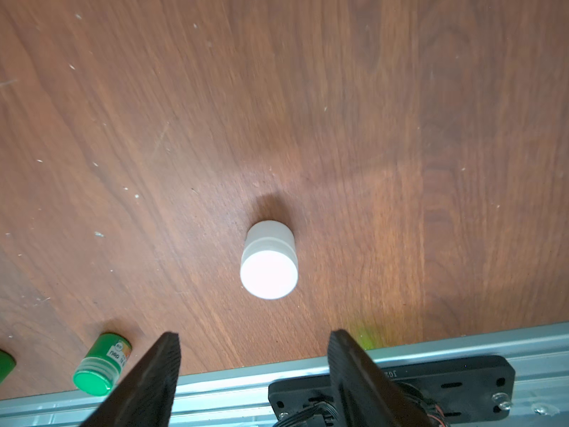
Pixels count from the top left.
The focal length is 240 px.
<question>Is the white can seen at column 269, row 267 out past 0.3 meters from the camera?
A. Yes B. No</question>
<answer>B. No</answer>
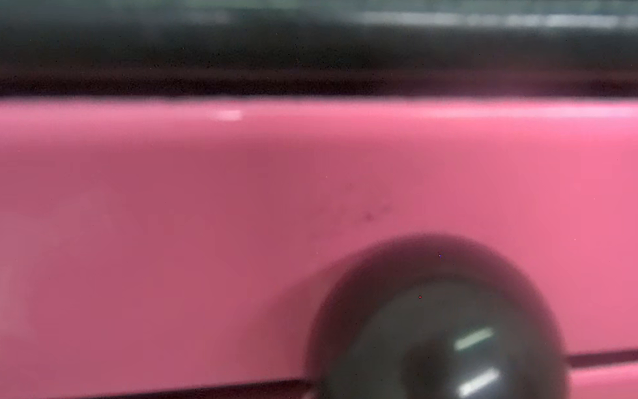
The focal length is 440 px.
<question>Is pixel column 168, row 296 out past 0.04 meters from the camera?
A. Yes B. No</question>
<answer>A. Yes</answer>
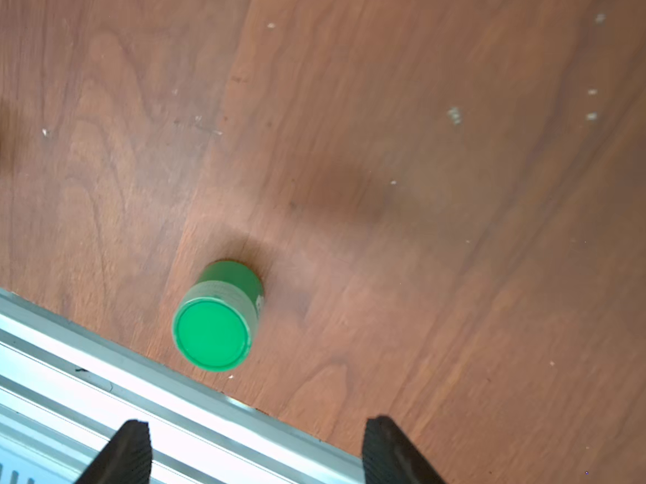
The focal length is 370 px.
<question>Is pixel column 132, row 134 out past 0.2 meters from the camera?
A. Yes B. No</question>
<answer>B. No</answer>
